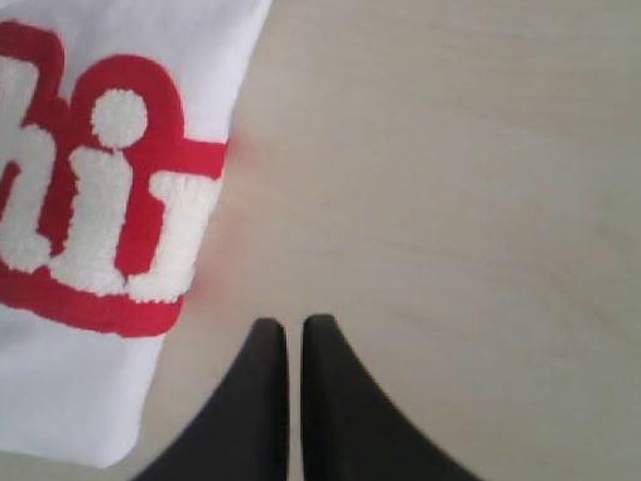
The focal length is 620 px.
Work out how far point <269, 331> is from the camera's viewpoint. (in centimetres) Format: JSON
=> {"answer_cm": 11.1}
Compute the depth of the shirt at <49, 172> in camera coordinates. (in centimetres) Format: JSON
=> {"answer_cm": 21.3}
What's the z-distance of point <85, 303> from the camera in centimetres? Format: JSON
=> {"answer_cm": 21.1}
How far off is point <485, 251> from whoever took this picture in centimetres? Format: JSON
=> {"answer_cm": 18.1}
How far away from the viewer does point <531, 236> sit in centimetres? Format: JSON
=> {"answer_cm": 17.6}
